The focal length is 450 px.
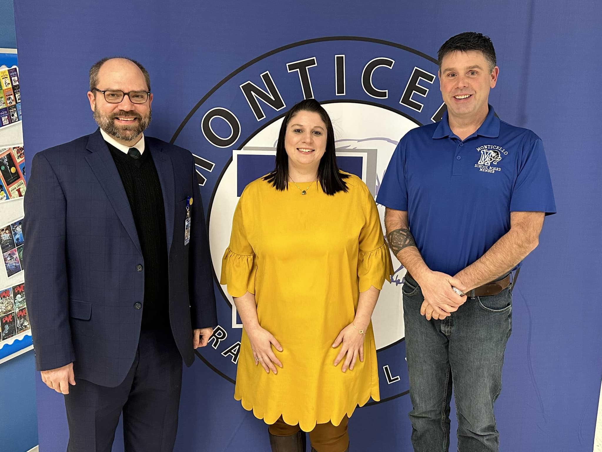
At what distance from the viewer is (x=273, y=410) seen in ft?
5.64

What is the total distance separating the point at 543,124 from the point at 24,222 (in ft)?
7.42

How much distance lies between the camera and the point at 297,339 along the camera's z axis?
66.1 inches

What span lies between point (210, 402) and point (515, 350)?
5.25 feet

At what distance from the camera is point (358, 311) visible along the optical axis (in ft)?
5.62

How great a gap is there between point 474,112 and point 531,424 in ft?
5.92

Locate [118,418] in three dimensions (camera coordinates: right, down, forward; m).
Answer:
(-0.69, 0.73, 1.72)

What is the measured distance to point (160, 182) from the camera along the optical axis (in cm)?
162

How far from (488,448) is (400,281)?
33.8 inches

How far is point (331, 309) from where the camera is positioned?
65.6 inches

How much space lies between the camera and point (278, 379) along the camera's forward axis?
171 cm

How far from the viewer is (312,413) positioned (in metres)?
1.68

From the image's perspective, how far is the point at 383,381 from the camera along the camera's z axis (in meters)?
2.34

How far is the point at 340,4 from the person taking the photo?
208 cm

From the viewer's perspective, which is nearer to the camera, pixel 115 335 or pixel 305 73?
pixel 115 335

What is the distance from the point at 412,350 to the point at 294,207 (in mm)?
718

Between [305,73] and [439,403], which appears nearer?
[439,403]

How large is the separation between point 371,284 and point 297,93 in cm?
99

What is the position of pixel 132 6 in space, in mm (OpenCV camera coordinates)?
(-753, -979, 2018)

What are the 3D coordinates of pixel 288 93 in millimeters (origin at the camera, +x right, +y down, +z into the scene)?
(-57, -624, 2131)

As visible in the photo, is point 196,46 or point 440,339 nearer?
point 440,339
